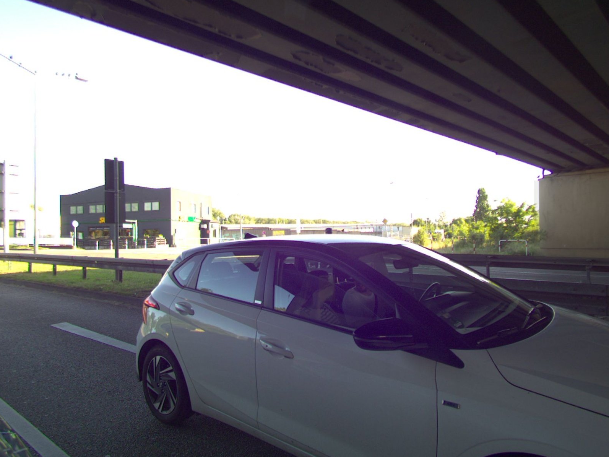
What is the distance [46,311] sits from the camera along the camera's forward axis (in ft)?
24.5

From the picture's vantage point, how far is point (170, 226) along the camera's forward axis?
1864 inches

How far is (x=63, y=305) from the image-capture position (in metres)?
8.08

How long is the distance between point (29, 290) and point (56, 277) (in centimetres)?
129

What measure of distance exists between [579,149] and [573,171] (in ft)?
17.0

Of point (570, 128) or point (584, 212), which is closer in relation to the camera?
point (570, 128)

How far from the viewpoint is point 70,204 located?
5148cm

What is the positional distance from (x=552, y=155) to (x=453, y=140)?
677 centimetres

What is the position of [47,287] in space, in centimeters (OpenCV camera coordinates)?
(-711, 158, 1032)

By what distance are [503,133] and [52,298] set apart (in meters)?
15.2

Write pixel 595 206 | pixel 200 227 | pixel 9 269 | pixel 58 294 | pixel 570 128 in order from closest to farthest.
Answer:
pixel 58 294 < pixel 570 128 < pixel 9 269 < pixel 595 206 < pixel 200 227

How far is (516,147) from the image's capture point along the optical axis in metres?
16.2

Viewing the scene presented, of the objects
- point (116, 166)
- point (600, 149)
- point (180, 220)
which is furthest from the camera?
point (180, 220)

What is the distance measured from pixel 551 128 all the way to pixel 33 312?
59.1 ft

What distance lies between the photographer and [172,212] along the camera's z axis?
47.2m

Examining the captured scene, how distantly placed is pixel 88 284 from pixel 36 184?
1222 cm

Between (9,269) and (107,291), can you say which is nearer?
(107,291)

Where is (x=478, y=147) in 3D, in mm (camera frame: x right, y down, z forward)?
(7244, -3281, 16152)

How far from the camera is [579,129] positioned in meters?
13.8

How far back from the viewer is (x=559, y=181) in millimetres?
21451

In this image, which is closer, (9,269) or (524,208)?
(9,269)

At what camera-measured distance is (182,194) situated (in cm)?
4963

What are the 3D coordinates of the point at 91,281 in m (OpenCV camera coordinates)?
(-6.07, 1.47, 10.67)
